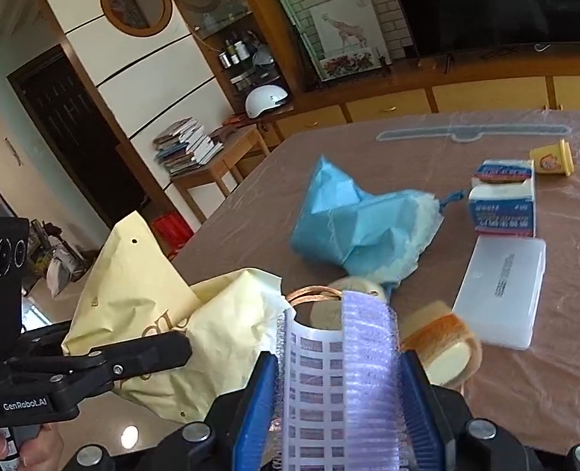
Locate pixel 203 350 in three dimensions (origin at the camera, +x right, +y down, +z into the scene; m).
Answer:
(-0.043, 0.054, 0.167)

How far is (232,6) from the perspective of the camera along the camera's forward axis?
196.4 centimetres

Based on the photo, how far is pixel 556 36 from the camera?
1177mm

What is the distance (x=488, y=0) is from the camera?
1.245 meters

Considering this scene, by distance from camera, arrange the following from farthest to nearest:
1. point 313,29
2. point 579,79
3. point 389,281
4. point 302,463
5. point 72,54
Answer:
point 313,29
point 72,54
point 579,79
point 389,281
point 302,463

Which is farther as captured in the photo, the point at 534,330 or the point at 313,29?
the point at 313,29

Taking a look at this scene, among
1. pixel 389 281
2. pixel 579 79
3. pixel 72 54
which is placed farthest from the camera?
pixel 72 54

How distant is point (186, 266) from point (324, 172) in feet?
0.787

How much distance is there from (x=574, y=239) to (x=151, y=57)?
229.9cm

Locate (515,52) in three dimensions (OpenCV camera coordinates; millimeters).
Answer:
(1088, -976, 1415)

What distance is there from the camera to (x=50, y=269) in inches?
130.33

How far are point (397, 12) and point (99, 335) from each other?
221.0cm

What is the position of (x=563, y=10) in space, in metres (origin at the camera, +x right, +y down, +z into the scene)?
(1.170, -1.100, 1.067)

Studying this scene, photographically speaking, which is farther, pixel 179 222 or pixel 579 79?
pixel 179 222

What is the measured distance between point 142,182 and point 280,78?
1.061 m

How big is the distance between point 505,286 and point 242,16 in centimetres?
233.5

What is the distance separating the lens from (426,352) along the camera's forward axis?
18.0 centimetres

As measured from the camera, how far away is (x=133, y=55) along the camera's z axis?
72.15 inches

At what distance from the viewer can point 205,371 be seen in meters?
0.167

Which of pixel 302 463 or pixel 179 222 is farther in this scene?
pixel 179 222

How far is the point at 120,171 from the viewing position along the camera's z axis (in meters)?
3.040

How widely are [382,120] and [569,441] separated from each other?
0.517 m

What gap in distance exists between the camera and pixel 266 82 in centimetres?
221.2
